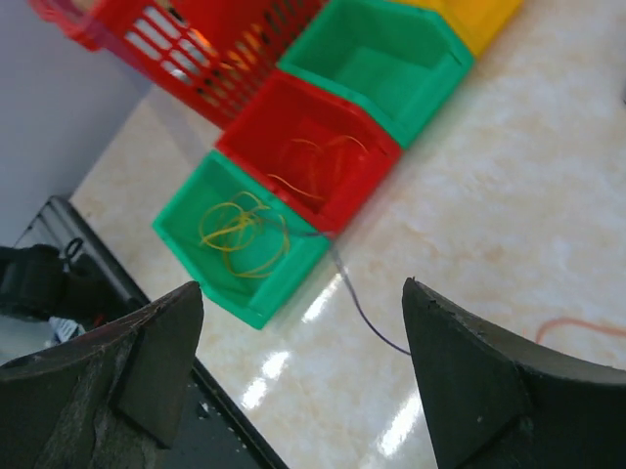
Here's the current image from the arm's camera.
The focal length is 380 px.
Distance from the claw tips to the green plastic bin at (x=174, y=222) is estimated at thirty-five centimetres.
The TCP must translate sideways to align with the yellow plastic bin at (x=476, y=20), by seventeen centimetres right.
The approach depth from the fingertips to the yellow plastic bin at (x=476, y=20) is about thirty-four centimetres.
